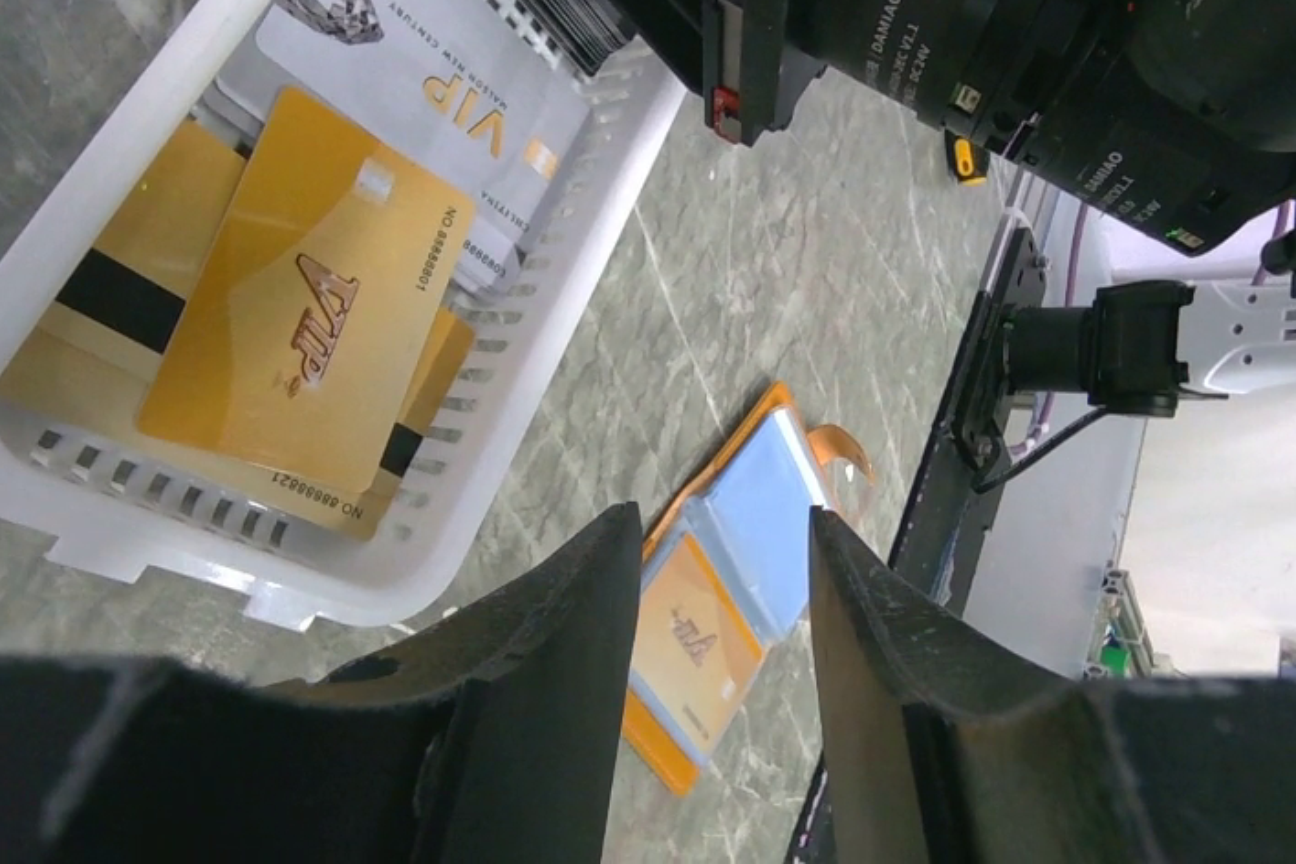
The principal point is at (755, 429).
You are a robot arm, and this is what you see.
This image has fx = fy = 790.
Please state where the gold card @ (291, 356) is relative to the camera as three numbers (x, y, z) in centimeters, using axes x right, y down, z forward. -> [-11.1, -1.8, 18.8]
